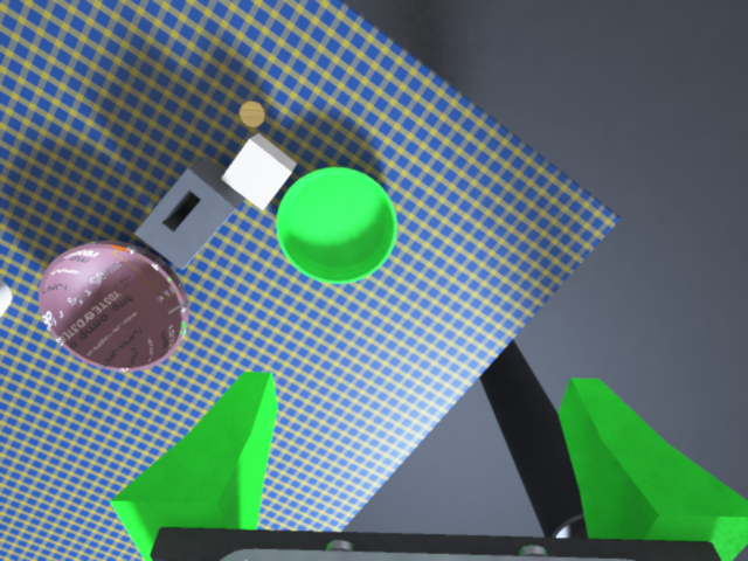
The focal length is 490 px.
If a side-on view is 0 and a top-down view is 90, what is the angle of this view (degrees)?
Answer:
67
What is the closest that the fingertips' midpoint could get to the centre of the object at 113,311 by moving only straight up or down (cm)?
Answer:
23.9
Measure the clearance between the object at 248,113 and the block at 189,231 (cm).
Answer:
4.1
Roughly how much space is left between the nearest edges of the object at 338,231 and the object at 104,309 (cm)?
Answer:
8.9
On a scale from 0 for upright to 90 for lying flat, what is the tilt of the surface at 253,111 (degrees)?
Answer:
90
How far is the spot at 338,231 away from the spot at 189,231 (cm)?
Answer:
12.1
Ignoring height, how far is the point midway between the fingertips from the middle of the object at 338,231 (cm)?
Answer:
4.9
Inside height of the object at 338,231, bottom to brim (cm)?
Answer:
1.8
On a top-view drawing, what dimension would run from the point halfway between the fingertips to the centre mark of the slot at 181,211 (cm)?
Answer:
14.7
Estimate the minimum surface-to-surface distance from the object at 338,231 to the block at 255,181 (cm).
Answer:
0.7
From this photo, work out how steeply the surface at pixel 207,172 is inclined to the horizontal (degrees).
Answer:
90
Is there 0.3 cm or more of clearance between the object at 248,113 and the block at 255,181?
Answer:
Yes
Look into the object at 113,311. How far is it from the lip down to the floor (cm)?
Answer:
4.1
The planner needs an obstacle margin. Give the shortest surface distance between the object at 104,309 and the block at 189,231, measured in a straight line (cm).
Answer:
1.3
